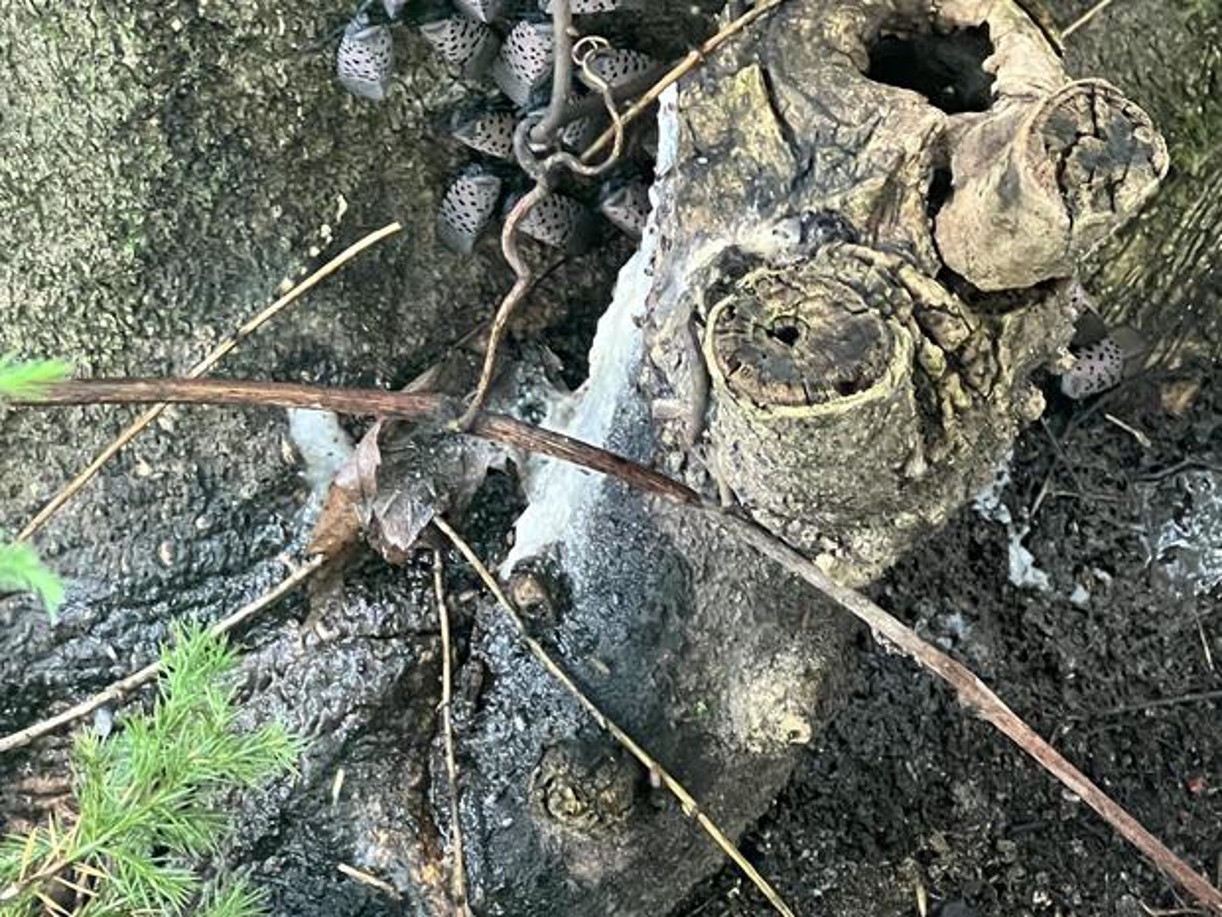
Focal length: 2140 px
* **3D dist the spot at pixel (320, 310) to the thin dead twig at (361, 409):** 9.1 centimeters.
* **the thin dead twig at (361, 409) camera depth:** 66.1 centimeters.
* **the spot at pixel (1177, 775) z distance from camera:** 85.1 centimeters.
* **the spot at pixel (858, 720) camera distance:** 83.0 centimeters.
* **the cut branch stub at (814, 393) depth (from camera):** 56.4 centimeters.
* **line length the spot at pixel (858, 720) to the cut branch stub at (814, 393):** 29.5 centimeters.
